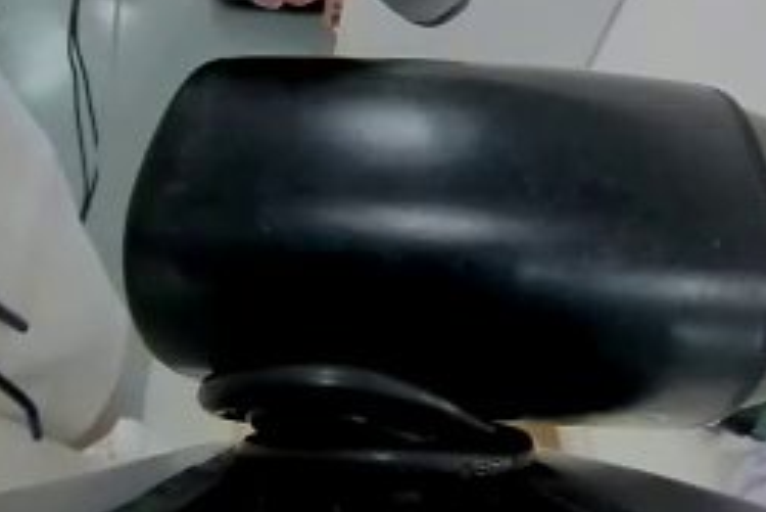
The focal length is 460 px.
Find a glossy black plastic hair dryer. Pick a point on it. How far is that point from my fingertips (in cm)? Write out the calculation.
Where the fingertips would meet: pixel (334, 438), depth ≈ 10.7 cm
Glossy black plastic hair dryer: pixel (461, 243), depth ≈ 7.6 cm
Ahead = object depth − fingertip depth = 7.6 − 10.7 = -3.1 cm
Right of the fingertips ≈ 2.3 cm
Down from the fingertips ≈ -4.9 cm
Straight-line distance = √(ahead² + right² + down²) = √((-3.1)² + 2.3² + (-4.9)²) = 6.2 cm
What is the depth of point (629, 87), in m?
0.087
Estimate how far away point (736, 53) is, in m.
0.614
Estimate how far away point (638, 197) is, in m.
0.073
